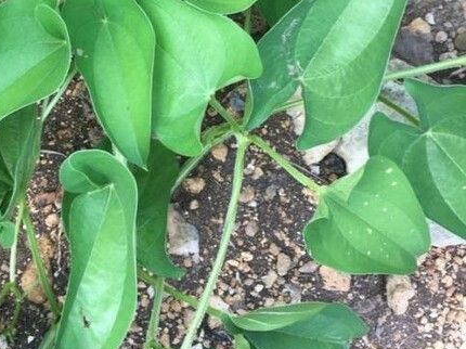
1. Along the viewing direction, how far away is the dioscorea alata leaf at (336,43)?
Maybe 65.7 cm.
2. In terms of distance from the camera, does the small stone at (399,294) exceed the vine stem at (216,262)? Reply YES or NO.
YES.
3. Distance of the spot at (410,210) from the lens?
The camera is 65.0 cm from the spot at (410,210).
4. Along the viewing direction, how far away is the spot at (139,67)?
65.1 cm or so.
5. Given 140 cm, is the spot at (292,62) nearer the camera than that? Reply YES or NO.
YES.
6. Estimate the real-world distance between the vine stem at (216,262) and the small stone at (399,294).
18.3 cm
